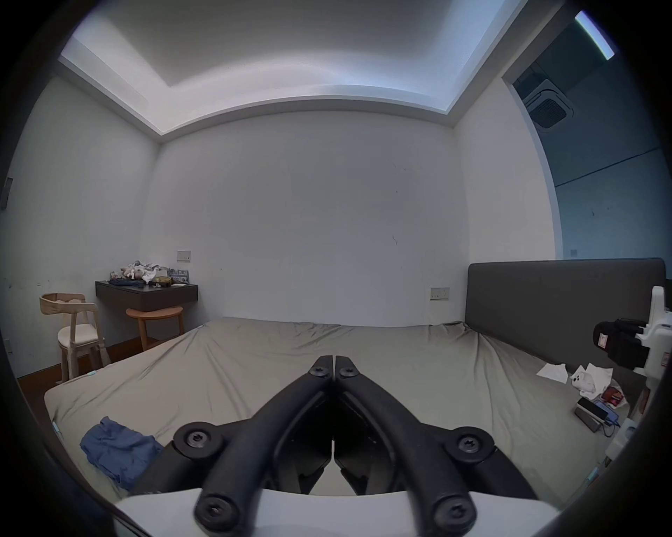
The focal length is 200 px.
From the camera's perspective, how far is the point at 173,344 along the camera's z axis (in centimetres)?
78.0

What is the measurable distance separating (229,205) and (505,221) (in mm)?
2073

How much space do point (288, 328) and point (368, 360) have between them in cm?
64.7

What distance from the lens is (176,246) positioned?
4.749 ft

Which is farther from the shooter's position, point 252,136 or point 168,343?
point 252,136

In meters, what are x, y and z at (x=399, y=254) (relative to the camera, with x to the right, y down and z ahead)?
(0.470, -0.111, 1.437)

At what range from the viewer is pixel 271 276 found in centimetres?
144.3

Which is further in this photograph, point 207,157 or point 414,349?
point 207,157

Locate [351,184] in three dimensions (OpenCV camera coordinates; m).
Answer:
(0.113, -0.655, 1.440)

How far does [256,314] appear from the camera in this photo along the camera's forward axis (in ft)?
4.730

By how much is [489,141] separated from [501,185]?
1.253ft

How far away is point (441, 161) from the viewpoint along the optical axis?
143.5 centimetres

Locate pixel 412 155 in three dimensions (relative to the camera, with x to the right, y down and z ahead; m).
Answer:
(0.645, -0.971, 1.437)

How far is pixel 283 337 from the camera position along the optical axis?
1121mm

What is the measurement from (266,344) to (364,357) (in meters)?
0.519

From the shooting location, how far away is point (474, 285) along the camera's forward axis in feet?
4.215

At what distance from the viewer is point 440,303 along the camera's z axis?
1.432 meters

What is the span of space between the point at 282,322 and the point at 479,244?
164.3 cm

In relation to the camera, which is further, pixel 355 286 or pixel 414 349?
pixel 355 286

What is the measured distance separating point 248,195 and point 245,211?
0.441 ft

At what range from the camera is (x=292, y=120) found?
1.443m
